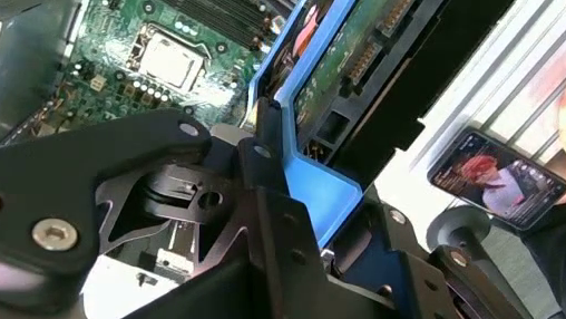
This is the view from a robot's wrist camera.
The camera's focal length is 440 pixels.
Estimate the phone's real width, not how big it looks in the image.
a: 7.9 centimeters
b: 14.4 centimeters
Answer: a: 7.9 centimeters
Estimate depth: the phone.
a: 7.6 centimeters
b: 14.3 centimeters
c: 26.8 centimeters
d: 50.3 centimeters
Answer: d: 50.3 centimeters
